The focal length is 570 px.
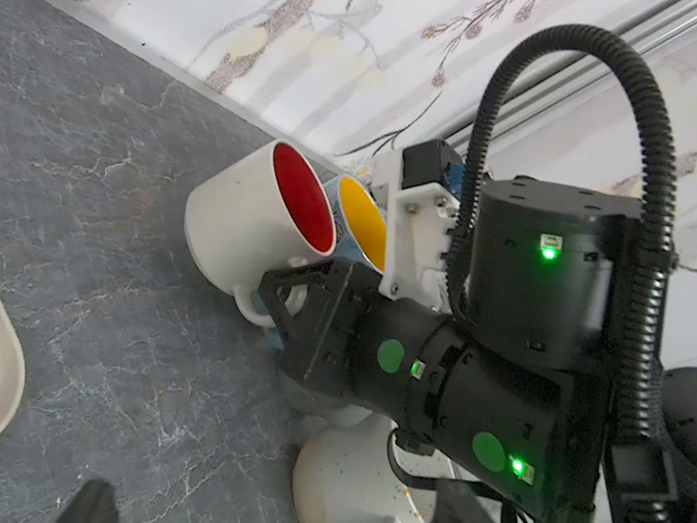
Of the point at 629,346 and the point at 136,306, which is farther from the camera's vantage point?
the point at 136,306

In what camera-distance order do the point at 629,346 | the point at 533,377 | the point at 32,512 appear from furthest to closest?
the point at 32,512, the point at 533,377, the point at 629,346

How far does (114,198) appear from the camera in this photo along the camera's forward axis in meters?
0.392

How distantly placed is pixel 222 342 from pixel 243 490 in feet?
0.316

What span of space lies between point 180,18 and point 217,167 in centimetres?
14.4

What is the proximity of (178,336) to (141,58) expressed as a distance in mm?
244

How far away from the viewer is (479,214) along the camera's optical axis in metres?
0.246

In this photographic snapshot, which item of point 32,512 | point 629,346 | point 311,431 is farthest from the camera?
point 311,431

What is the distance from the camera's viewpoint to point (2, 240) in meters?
0.302

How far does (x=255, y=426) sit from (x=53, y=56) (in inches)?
11.65

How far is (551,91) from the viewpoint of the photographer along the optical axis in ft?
2.683

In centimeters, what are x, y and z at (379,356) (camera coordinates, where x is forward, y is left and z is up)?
(29.5, -1.4, -4.2)

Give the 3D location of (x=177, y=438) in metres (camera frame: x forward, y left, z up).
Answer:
(0.365, 0.108, -0.102)

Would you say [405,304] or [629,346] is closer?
[629,346]

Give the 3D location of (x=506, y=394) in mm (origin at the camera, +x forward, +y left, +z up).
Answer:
(255, -63, -49)

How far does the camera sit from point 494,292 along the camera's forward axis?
0.787 ft

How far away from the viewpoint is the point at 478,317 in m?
0.248

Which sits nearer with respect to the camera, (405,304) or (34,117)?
(405,304)

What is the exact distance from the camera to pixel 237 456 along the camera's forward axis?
40.7cm

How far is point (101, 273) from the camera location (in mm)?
356

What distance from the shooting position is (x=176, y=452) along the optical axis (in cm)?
36.0

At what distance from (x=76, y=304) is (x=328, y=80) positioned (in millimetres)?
444

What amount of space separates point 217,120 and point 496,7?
365mm
